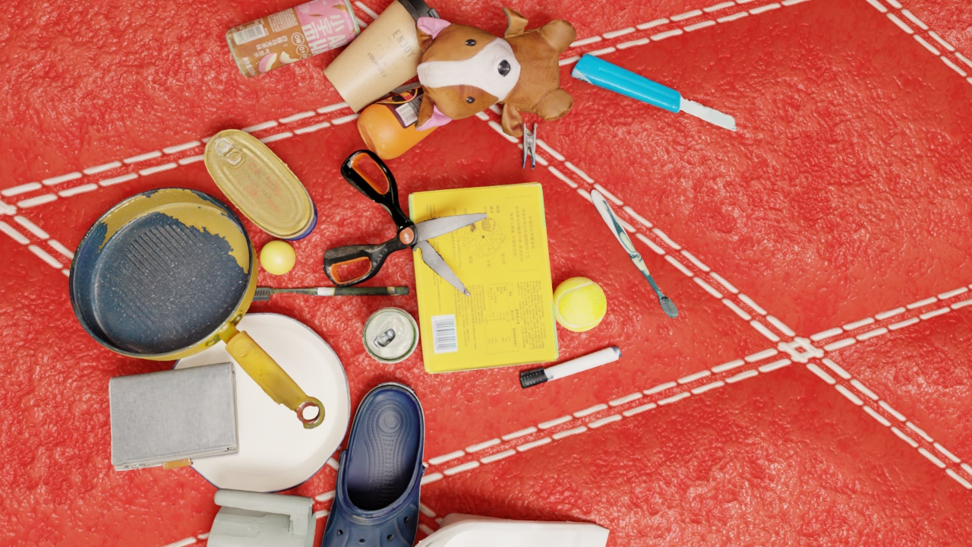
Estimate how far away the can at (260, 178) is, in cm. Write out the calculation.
Edges: (212, 136), (309, 233)
Real size parallel to the image plane ≈ 16.0 cm
Apparent size = √((309 − 212)² + (233 − 136)²) = 137 px
Focal length ≈ 700 px
Distance from the camera = focal length × real size ÷ apparent size = 700 × 16.0 ÷ 137 = 81.8 cm
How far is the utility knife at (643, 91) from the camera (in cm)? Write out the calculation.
Edges: (575, 64), (735, 122)
Real size parallel to the image plane ≈ 21.6 cm
Apparent size = √((735 − 575)² + (122 − 64)²) = 170 px
Distance from the camera = focal length × real size ÷ apparent size = 700 × 21.6 ÷ 170 = 88.9 cm
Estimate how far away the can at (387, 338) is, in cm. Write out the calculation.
Edges: (362, 335), (419, 335)
Real size parallel to the image plane ≈ 6.3 cm
Apparent size = 419 − 362 = 57 px
Distance from the camera = focal length × real size ÷ apparent size = 700 × 6.3 ÷ 57 = 77.4 cm
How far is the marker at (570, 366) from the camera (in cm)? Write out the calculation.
Edges: (519, 381), (621, 352)
Real size parallel to the image plane ≈ 12.9 cm
Apparent size = √((621 − 519)² + (381 − 352)²) = 106 px
Distance from the camera = focal length × real size ÷ apparent size = 700 × 12.9 ÷ 106 = 85.2 cm
